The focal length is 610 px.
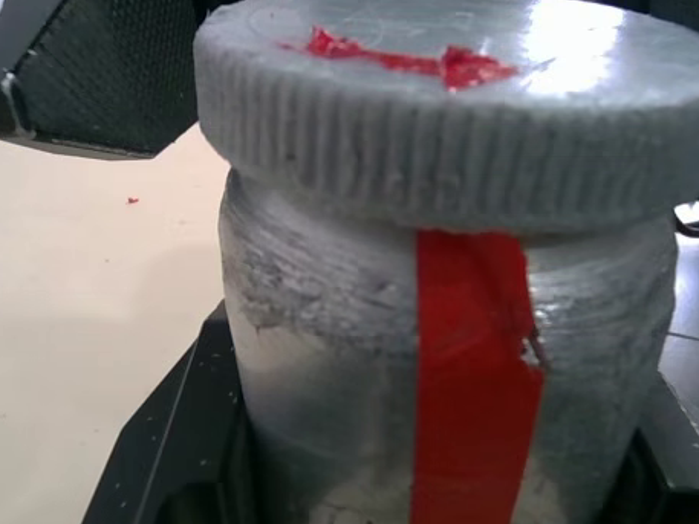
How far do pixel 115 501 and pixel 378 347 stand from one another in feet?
0.10

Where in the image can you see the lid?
(473, 89)

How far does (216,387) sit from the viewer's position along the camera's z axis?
6.6 centimetres

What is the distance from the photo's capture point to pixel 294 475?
6.1 cm

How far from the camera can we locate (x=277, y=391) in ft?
0.19

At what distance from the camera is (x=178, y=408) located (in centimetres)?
6.4

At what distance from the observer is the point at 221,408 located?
0.207ft

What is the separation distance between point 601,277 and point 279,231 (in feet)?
0.10

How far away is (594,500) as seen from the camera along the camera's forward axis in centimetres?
6.1

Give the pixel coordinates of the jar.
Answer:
(458, 430)

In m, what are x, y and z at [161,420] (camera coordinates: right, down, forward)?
(-0.020, 0.017, 0.063)

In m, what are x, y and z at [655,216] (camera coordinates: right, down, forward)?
(0.028, -0.004, 0.055)

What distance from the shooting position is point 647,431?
6.1cm

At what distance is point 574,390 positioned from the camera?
55mm
